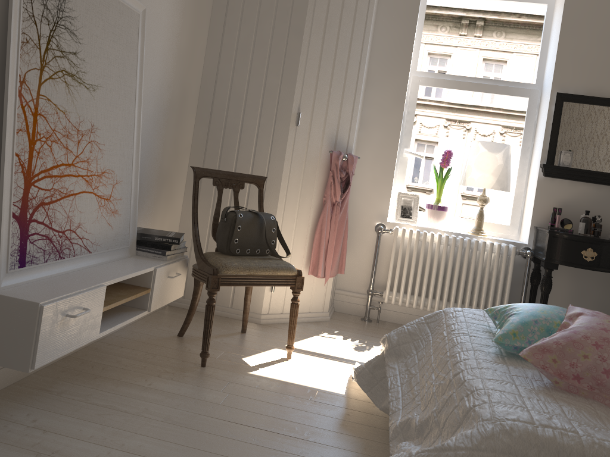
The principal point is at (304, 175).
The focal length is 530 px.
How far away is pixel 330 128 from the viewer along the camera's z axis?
11.1ft

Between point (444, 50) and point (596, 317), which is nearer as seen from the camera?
point (596, 317)

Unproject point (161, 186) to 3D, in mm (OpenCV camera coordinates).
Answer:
(-811, 62, 2977)

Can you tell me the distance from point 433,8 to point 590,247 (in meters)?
2.04

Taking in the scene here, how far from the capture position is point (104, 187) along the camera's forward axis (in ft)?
7.16

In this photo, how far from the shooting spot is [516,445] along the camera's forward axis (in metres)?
1.00

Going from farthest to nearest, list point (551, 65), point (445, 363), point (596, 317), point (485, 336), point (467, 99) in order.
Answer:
1. point (467, 99)
2. point (551, 65)
3. point (485, 336)
4. point (445, 363)
5. point (596, 317)

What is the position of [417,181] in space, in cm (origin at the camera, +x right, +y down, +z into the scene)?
(84, 5, 394)

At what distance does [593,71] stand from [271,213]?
2338 millimetres

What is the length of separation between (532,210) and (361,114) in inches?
52.5

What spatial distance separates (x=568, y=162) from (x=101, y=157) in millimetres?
2894

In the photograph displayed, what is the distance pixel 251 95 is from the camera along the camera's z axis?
10.6 ft

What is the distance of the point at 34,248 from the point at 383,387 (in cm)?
140

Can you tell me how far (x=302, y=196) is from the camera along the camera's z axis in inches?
130

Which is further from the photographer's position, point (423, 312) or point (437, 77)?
point (437, 77)

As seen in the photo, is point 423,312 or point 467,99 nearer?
point 423,312

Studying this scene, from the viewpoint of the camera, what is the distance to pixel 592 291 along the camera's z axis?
11.4ft

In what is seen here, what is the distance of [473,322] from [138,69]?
179cm

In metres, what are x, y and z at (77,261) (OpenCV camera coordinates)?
(-0.87, 0.33, 2.02)

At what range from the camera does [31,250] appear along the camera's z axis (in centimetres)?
176

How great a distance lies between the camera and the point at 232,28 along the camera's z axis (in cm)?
327

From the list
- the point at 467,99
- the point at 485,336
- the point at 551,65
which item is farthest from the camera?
the point at 467,99

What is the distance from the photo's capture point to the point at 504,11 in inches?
153
